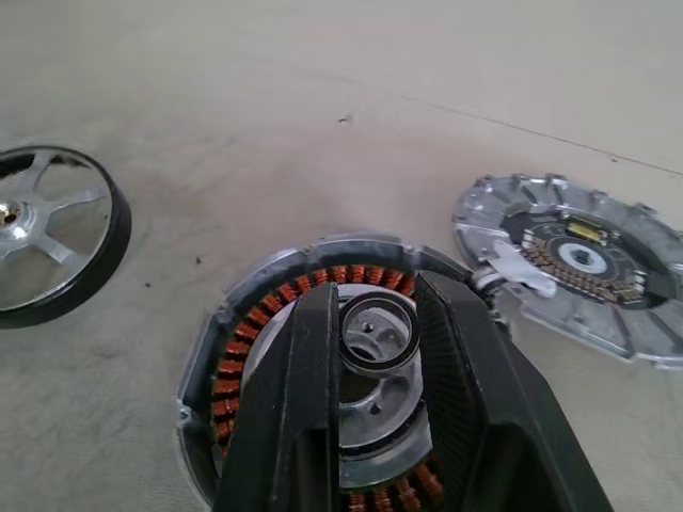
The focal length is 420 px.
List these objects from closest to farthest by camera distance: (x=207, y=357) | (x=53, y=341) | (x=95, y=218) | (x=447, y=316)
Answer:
(x=447, y=316)
(x=207, y=357)
(x=53, y=341)
(x=95, y=218)

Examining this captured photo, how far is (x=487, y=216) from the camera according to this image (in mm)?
152

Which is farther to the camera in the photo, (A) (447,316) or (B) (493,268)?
(B) (493,268)

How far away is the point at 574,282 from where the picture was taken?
13.4cm

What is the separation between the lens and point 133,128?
0.260 meters

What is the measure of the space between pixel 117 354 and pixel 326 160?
4.93 inches

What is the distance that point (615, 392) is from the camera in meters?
0.120

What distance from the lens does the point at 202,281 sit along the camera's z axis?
0.173 meters

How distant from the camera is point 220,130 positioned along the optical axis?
24.3 centimetres

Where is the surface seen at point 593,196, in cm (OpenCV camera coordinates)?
(10.1, -2.3, 16.5)

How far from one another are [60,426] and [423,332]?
0.131m

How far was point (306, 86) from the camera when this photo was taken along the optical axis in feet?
0.848

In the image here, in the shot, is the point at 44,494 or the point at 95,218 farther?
the point at 95,218

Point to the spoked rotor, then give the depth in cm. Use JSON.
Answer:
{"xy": [49, 234], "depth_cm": 18.6}

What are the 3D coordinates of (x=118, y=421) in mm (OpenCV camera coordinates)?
(-73, 56, 140)

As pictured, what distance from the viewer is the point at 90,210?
0.200 meters

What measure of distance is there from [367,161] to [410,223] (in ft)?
0.153

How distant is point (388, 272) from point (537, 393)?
0.079 m
